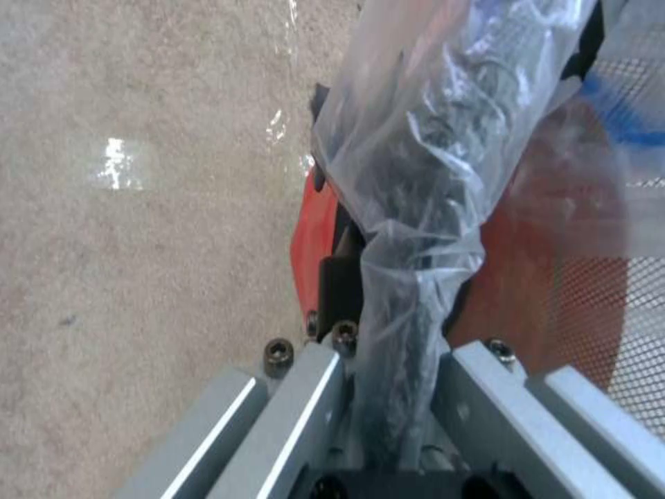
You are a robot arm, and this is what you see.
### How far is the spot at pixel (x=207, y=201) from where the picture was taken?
399mm

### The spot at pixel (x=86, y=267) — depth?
355mm

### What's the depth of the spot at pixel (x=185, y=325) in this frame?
382mm

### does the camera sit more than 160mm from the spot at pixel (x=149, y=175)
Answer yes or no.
Yes

